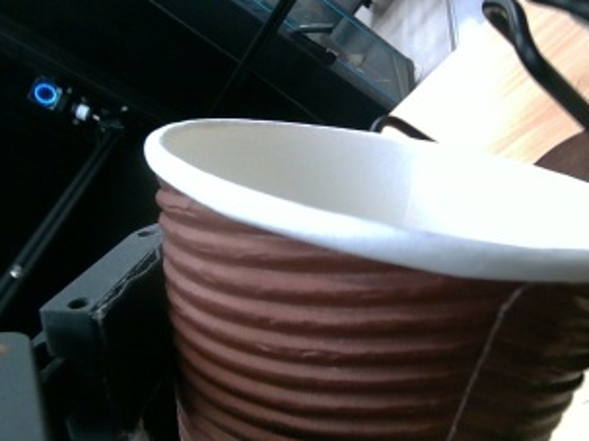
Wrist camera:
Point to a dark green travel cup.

Not in view

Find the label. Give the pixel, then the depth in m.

Label not found

